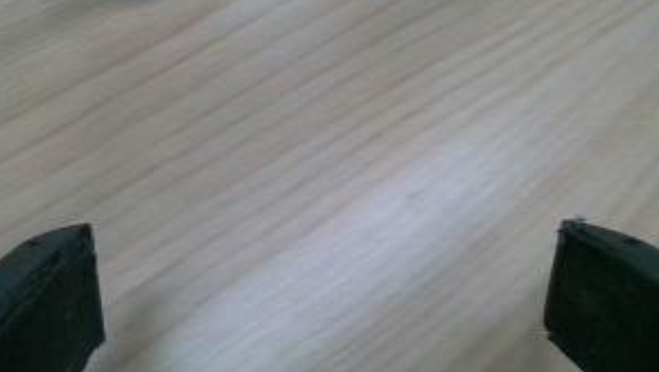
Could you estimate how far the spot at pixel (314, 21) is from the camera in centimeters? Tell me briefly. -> The depth is 15.1cm.
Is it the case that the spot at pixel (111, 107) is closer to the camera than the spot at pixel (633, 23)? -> Yep
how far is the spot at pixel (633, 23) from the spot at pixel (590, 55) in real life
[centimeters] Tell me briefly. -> That's roughly 2.1cm.
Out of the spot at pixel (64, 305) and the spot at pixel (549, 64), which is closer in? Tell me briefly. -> The spot at pixel (64, 305) is closer.
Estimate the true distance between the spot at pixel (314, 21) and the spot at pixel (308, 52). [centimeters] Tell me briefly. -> The distance is about 1.3cm.
